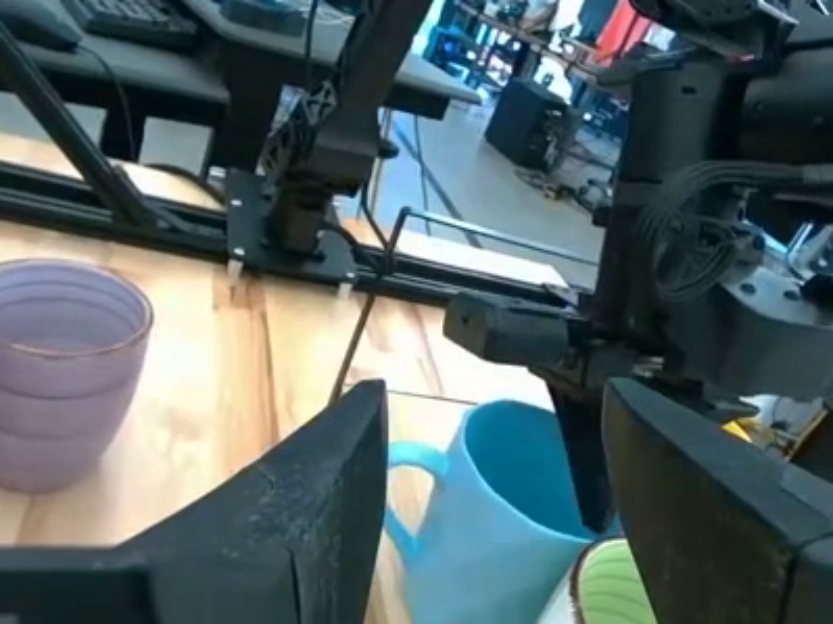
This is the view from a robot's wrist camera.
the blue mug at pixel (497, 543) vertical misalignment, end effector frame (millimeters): 140 down
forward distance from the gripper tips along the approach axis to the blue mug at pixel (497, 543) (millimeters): 126
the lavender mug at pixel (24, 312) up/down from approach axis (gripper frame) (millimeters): 77 down
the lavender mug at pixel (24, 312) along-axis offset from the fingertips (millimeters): 221
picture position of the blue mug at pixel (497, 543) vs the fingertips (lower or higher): lower
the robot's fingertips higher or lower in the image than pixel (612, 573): higher
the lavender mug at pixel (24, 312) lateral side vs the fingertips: left
